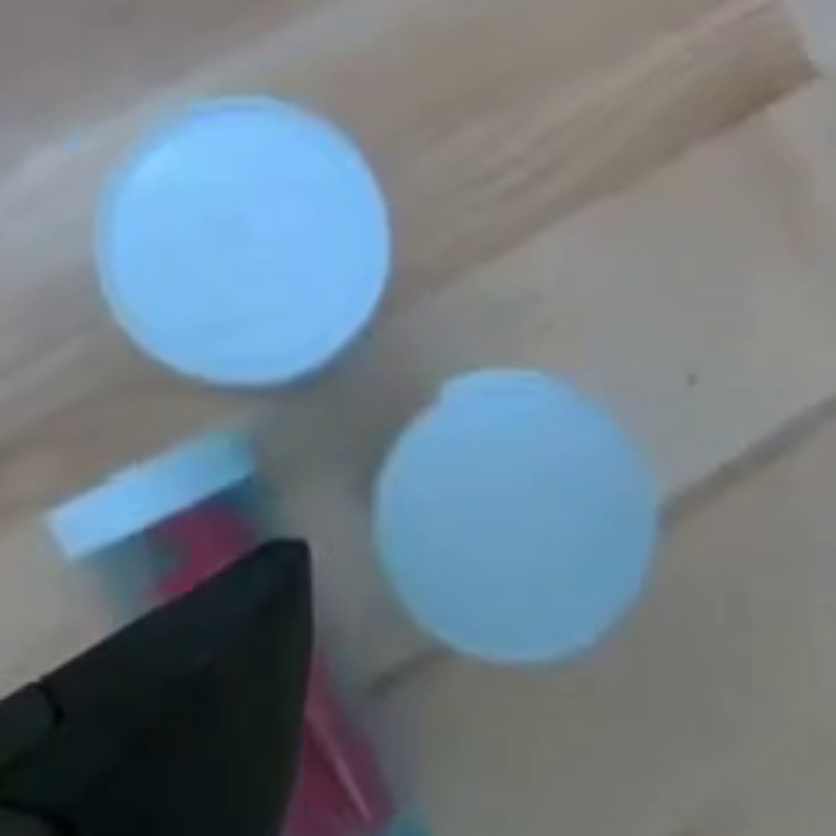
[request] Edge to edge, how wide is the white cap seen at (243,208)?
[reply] 26 mm
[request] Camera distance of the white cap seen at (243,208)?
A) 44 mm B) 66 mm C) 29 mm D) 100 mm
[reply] D)
